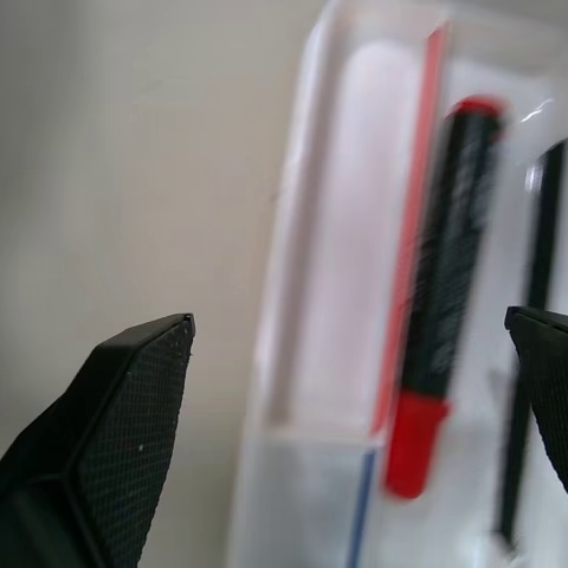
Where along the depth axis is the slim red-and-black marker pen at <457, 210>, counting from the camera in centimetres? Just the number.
15.1
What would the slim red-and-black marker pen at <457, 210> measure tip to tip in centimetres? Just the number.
13.4
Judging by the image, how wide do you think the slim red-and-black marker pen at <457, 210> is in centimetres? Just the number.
1.7
